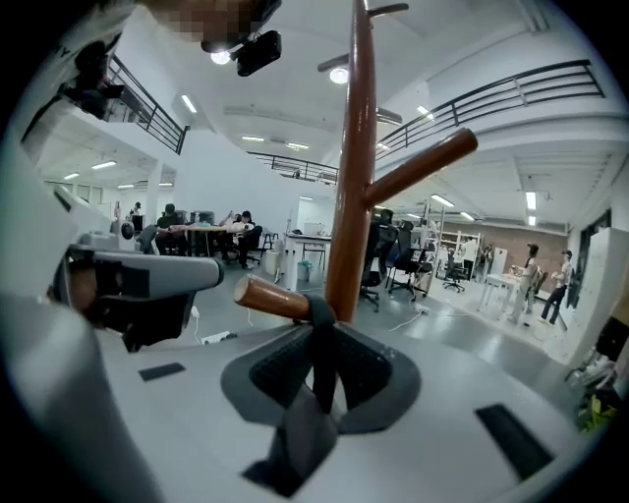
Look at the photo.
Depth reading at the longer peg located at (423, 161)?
About 0.08 m
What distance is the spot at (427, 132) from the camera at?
About 2.21 m
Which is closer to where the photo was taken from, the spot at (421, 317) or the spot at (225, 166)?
The spot at (421, 317)
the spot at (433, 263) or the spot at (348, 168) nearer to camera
The spot at (348, 168)
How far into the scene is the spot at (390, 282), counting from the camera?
About 2.78 m
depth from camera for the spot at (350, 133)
About 0.11 m
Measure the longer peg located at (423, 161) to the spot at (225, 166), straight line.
About 5.12 m
